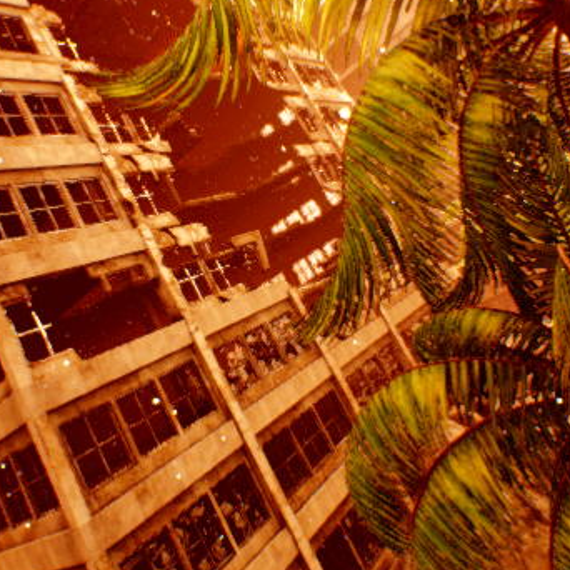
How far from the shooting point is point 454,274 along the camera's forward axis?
101 ft

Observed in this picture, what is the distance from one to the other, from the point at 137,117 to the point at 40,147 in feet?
45.6

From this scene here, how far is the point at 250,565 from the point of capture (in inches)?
529

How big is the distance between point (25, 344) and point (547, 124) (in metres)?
20.5

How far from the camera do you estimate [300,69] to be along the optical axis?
29.5 m

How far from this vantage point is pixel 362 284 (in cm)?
453

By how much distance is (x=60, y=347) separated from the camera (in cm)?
2465

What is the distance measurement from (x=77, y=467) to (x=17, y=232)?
9547mm

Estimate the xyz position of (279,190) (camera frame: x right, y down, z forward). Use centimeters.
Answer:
(-44, -575, 3148)

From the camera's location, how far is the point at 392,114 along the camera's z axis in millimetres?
4330

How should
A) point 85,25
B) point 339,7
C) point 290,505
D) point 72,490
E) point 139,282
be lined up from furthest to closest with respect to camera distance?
point 85,25 > point 139,282 > point 290,505 > point 72,490 > point 339,7

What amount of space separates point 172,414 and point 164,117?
771 inches

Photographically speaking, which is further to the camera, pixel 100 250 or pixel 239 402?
pixel 239 402

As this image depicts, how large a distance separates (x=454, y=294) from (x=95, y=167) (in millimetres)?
12333

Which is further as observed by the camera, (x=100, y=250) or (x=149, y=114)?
(x=149, y=114)

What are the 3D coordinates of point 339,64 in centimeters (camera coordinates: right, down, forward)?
(508, -2132, 4962)

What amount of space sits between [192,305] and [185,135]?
1205 cm

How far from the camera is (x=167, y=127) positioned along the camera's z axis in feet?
75.5

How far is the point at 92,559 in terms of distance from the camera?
10872mm

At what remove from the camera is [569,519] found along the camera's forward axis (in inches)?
142

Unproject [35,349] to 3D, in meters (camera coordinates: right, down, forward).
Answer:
(-10.55, 2.62, 22.12)

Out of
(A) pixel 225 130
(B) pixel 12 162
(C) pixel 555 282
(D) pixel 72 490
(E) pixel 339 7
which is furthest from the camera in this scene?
(A) pixel 225 130
